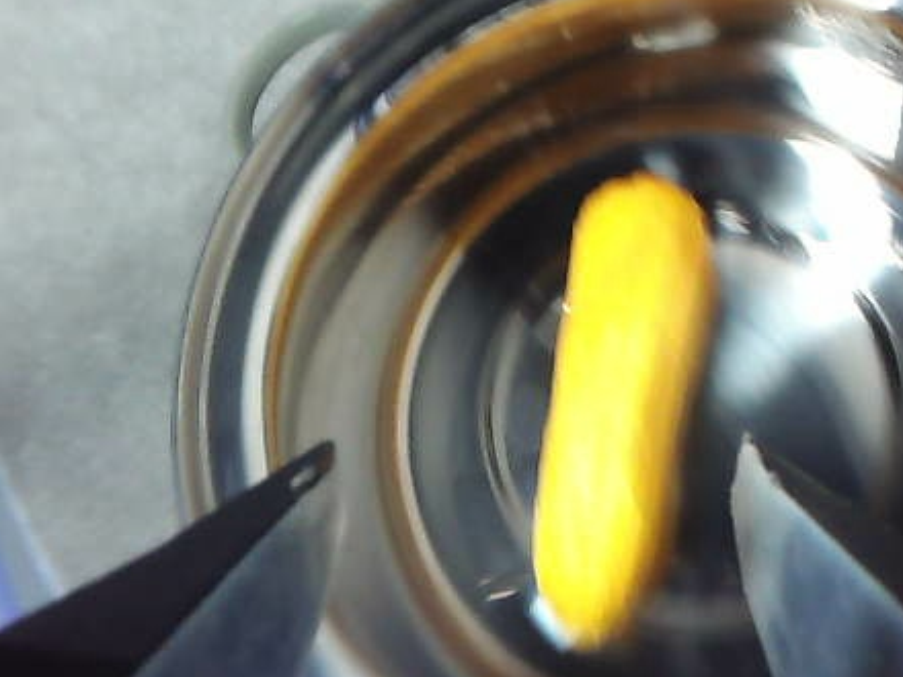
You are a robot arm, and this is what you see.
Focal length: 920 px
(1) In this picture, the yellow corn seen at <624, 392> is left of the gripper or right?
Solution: right
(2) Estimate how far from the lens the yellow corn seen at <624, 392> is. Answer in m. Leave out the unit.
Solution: 0.256
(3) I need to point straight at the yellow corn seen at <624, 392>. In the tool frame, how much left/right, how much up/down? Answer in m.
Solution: right 0.024; down 0.048
